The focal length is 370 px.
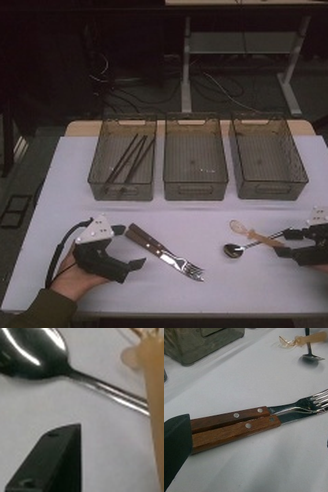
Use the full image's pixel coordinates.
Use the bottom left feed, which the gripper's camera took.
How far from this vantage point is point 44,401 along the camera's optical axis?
0.163 m

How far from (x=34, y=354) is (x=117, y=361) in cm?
3.7

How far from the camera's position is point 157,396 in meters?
0.137

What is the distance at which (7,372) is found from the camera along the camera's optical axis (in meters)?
0.166

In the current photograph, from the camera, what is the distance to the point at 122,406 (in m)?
0.151

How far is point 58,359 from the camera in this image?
0.168 metres

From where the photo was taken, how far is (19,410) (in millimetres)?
164

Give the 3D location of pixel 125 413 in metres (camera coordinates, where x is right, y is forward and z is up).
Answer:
(0.018, 0.149, -0.001)

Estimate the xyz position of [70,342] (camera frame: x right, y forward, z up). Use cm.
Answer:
(-0.5, 17.6, 3.2)

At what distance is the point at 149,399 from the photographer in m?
0.139

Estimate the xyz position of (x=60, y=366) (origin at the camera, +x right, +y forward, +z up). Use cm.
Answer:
(-0.9, 16.7, 1.9)

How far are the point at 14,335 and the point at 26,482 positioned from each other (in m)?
0.110

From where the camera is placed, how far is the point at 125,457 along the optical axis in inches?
5.49

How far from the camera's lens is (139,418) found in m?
0.146

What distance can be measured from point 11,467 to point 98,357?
61 millimetres
